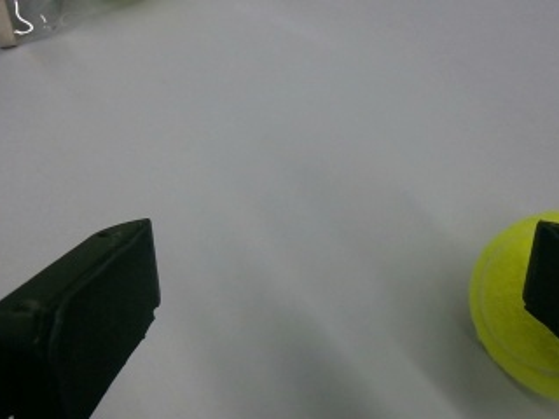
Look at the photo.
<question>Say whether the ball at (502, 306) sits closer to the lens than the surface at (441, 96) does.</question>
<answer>Yes.</answer>
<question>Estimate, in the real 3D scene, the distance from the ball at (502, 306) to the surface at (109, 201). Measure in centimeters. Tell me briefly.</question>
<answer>Close to 18.1cm.</answer>
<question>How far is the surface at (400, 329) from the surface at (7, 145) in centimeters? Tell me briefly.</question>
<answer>~22.6cm</answer>
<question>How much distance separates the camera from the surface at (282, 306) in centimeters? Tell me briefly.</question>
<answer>Around 16.7cm.</answer>
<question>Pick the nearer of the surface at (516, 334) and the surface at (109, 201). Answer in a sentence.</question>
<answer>It's the surface at (516, 334).</answer>
